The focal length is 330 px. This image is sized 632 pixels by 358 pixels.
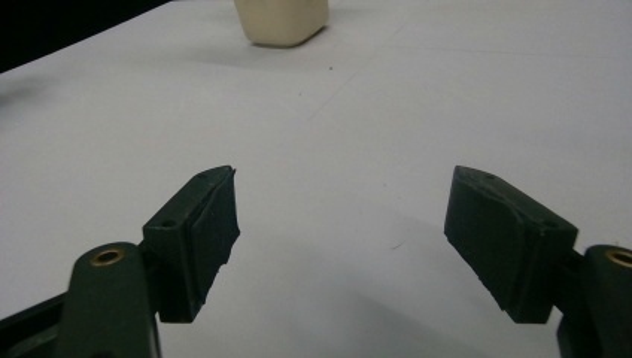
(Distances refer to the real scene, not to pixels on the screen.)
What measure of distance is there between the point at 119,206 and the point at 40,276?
5.1cm

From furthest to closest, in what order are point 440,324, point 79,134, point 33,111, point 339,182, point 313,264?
point 33,111 → point 79,134 → point 339,182 → point 313,264 → point 440,324

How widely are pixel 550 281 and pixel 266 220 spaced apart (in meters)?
0.126

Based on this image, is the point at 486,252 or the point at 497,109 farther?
the point at 497,109

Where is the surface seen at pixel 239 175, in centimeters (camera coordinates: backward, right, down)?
(-20.2, -4.7, -0.2)

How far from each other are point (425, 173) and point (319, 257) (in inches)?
2.93

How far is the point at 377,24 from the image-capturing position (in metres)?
0.351

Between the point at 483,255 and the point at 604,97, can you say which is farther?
the point at 604,97

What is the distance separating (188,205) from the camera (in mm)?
73

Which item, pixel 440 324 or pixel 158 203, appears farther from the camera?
pixel 158 203

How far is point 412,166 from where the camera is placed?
0.182m

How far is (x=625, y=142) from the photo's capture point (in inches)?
6.57

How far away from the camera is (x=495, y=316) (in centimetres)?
11.7

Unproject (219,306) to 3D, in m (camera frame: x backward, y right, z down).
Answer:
(-0.139, -0.041, 0.055)

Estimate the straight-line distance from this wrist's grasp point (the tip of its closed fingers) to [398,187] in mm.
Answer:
69

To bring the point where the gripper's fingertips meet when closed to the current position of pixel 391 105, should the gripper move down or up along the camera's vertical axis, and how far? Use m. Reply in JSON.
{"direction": "up", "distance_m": 0.059}

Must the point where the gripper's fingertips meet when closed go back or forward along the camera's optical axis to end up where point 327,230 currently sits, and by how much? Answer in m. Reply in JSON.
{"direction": "forward", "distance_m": 0.046}

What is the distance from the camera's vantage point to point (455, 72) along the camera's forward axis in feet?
0.814

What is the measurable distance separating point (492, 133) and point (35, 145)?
1.175ft

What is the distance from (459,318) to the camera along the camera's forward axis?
119mm

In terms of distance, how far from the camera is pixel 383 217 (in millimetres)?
159

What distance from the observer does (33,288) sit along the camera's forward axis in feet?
0.536

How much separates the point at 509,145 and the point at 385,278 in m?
0.109

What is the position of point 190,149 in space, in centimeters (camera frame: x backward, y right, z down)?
(-23.2, -9.0, -2.1)

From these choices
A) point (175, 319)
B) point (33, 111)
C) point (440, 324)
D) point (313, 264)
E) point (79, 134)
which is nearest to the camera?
point (175, 319)

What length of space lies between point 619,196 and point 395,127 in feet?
0.376

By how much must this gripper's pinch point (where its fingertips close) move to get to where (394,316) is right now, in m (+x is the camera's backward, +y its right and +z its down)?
(-0.011, 0.021, 0.046)
